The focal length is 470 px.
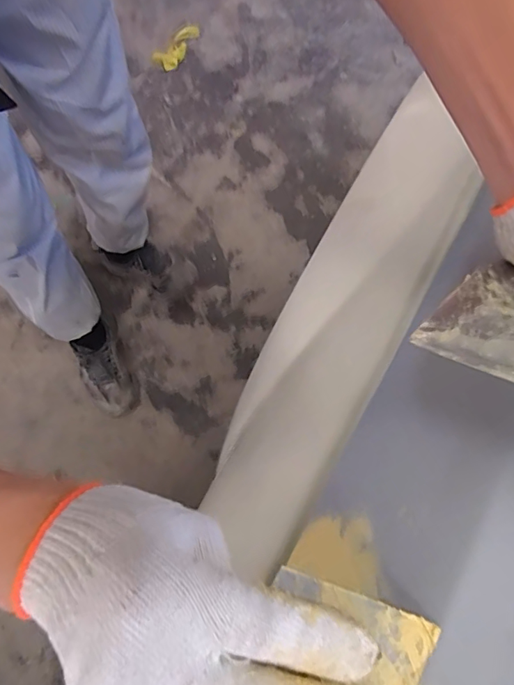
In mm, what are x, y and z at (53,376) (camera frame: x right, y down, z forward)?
(-484, 81, 1127)

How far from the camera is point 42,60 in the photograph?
0.621 m

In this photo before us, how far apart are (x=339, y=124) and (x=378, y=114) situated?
0.363 feet

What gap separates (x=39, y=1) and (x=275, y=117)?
84.8 centimetres

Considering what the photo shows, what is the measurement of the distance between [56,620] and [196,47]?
4.949 ft

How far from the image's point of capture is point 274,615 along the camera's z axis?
0.588 feet

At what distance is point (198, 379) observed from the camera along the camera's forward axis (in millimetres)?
1140

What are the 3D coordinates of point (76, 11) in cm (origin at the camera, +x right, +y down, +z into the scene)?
(-22.3, -40.9, 58.4)

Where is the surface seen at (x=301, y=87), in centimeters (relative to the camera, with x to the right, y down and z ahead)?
(12.4, -71.6, 132.6)

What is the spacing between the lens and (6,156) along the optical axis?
2.076 ft

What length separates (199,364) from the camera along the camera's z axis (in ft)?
3.773

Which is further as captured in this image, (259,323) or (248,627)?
(259,323)

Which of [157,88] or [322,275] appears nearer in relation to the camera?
[322,275]

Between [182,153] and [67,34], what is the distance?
70.3cm

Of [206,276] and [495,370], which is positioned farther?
[206,276]

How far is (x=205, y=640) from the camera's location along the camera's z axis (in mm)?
170

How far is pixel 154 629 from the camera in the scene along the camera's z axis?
166 millimetres

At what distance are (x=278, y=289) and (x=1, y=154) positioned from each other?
702 millimetres

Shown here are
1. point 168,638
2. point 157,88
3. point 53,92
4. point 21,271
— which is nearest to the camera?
point 168,638

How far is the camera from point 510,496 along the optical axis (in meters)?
0.226

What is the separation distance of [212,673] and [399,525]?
0.375 ft

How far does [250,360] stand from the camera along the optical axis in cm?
114.3

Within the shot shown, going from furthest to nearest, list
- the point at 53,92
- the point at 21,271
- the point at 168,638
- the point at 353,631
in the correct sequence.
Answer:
the point at 21,271, the point at 53,92, the point at 353,631, the point at 168,638
